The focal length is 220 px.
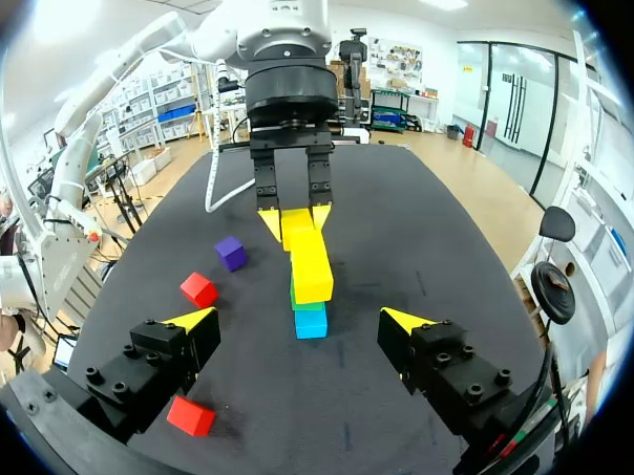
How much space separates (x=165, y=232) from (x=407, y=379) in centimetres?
42.2

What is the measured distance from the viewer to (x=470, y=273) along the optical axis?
0.272 metres

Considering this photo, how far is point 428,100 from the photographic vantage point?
10.807ft

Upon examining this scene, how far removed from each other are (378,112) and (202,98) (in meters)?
3.220

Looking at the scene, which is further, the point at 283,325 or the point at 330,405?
the point at 283,325

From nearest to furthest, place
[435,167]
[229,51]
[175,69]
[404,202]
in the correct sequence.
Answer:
[229,51], [404,202], [435,167], [175,69]

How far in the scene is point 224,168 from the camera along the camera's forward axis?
1.737ft

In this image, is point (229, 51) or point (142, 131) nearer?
point (229, 51)

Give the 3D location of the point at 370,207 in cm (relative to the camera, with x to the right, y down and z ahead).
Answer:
(9.6, -5.5, 39.3)

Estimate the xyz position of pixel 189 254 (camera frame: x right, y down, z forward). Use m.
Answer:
(-0.197, 0.027, 0.304)

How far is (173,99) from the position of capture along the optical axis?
2.952m

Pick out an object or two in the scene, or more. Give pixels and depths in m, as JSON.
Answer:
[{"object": "red cubes", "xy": [198, 289], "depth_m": 0.222}]

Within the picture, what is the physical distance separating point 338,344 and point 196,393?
15.8 centimetres

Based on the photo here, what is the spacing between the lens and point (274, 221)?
0.215m

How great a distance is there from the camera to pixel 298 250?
0.623 ft

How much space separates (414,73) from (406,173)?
422.8 centimetres

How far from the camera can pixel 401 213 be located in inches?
14.95

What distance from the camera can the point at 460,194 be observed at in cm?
186.1
